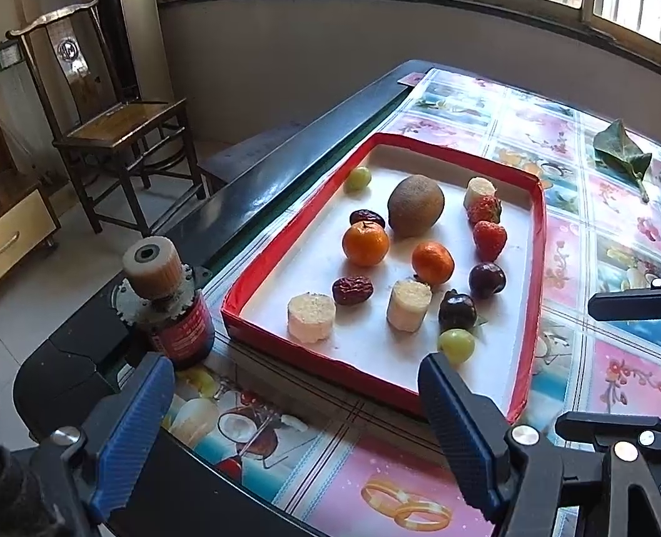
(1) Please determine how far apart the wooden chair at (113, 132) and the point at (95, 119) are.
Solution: Approx. 243 mm
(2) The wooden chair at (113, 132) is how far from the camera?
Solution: Approx. 1140 mm
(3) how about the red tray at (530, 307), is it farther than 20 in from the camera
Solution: No
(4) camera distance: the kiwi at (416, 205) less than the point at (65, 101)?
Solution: Yes
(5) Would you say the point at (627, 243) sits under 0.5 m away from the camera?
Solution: Yes
